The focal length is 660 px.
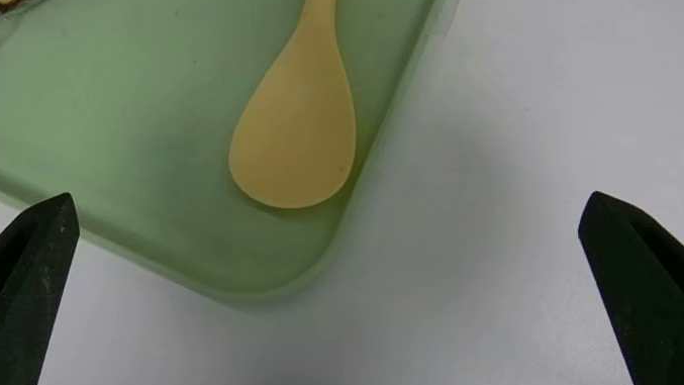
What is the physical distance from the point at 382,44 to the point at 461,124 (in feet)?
0.126

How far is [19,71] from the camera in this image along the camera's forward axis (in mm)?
239

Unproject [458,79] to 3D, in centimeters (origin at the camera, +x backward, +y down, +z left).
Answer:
(-23.0, -3.8, -3.8)

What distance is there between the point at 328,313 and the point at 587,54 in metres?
0.120

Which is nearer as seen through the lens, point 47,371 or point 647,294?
point 647,294

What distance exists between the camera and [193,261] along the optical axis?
225 mm

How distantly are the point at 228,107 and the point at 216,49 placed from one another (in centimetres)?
2.2

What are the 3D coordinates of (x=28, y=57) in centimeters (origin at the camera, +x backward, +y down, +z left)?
(-24.0, -5.1, 11.8)

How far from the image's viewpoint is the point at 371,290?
0.221 m

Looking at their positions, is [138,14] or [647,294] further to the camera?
[138,14]

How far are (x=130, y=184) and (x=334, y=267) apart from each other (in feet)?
0.259

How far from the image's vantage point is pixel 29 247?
98 millimetres

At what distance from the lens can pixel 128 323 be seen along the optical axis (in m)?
0.224

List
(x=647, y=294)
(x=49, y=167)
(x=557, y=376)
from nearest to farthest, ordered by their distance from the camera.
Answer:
(x=647, y=294)
(x=557, y=376)
(x=49, y=167)

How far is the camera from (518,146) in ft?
0.738

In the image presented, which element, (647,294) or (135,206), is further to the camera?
(135,206)

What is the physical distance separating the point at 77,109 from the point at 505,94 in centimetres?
15.1

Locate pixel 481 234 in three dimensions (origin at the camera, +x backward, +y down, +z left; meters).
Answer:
(-0.221, 0.014, -0.045)

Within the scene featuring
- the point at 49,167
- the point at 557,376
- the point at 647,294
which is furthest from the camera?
the point at 49,167

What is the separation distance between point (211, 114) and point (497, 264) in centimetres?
11.0

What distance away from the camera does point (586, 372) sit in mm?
213

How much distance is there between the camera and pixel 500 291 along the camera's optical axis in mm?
218

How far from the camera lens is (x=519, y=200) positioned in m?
0.222
